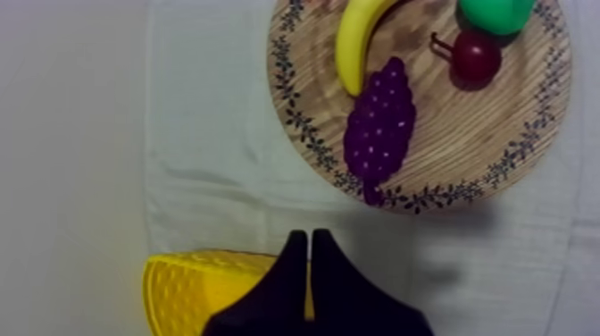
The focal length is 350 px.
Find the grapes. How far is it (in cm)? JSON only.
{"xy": [379, 130], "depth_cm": 29.2}
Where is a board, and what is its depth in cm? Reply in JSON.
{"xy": [500, 116], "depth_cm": 29.5}
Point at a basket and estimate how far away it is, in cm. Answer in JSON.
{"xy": [192, 285], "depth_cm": 46.0}
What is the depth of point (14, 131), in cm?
31.6
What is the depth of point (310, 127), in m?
0.375
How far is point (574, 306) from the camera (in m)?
0.277
